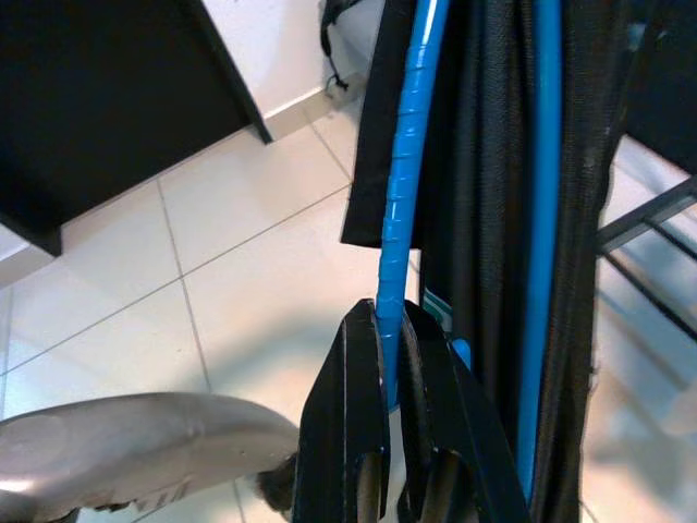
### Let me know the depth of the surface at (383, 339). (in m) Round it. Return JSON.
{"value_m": 0.09}

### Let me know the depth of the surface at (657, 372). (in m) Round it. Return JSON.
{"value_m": 0.76}

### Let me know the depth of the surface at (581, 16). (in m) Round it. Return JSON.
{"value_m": 0.09}

